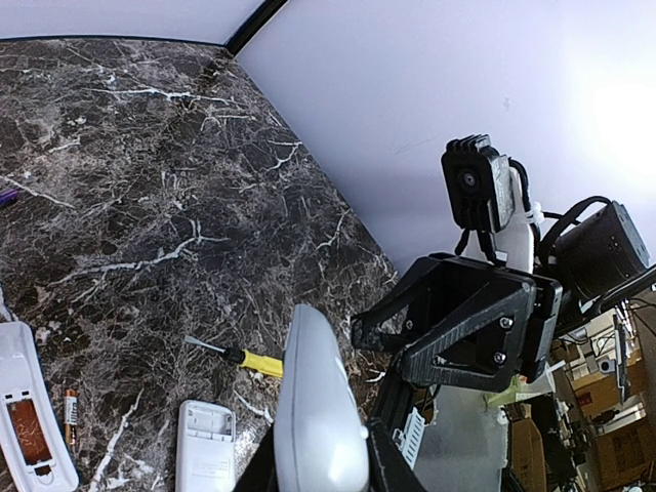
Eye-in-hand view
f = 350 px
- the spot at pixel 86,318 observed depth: 0.253 m
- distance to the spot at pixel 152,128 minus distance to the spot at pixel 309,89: -0.330 m
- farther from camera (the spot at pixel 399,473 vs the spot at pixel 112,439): the spot at pixel 112,439
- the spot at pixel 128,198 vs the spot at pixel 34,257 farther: the spot at pixel 128,198
